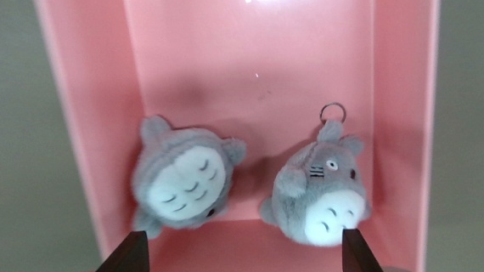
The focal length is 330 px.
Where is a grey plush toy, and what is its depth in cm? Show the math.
Pixel: (182, 174)
Endpoints: (169, 225), (196, 128)
Size in pixels = √((196 - 169)² + (225 - 128)²) = 101 px
Actual size ≈ 8.4 cm
Distance from the camera = focal length · actual size / size in pixels = 330 · 8.4 / 101 = 27.4 cm
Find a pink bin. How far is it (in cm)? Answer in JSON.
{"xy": [227, 21], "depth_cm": 28.7}
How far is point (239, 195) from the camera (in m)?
0.337
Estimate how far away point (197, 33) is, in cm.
29.1
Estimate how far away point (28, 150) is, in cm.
32.6
